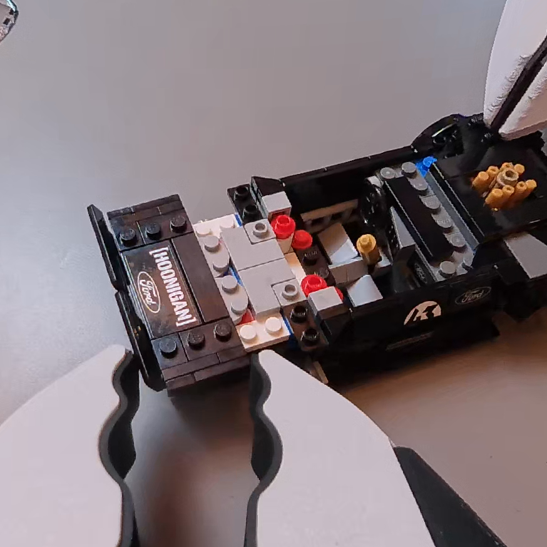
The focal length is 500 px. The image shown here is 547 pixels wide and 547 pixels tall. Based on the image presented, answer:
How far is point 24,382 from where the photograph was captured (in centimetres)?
15.0

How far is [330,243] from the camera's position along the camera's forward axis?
7.31 inches

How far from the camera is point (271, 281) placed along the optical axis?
15.5 cm

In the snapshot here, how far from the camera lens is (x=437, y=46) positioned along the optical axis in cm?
27.7

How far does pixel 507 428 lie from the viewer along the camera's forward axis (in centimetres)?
16.5

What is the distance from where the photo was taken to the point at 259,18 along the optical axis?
0.905 ft

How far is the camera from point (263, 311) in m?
0.149

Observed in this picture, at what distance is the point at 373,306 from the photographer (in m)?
0.151

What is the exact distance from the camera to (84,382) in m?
0.102

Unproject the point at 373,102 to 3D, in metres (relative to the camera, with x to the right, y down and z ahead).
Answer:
(0.039, -0.067, 0.250)
